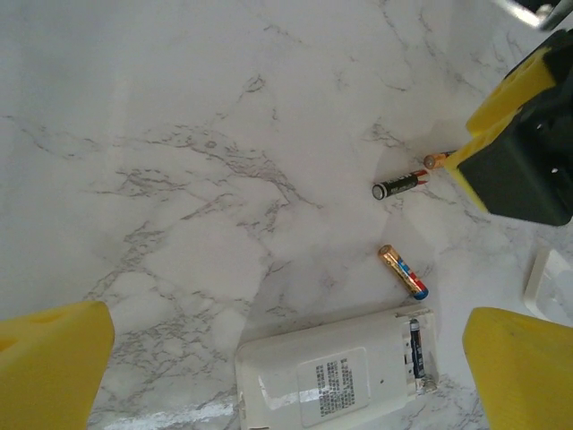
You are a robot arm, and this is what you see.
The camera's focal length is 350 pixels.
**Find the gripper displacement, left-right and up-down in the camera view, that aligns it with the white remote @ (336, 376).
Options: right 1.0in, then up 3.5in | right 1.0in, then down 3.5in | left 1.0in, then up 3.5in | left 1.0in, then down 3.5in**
right 1.0in, then down 3.5in

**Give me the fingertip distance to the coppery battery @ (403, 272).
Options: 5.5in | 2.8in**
5.5in

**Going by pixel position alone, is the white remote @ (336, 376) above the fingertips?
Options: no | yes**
no

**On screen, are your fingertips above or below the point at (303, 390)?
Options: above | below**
above

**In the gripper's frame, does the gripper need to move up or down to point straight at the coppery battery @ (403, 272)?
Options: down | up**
down

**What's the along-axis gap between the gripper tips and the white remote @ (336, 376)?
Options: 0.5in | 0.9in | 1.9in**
1.9in

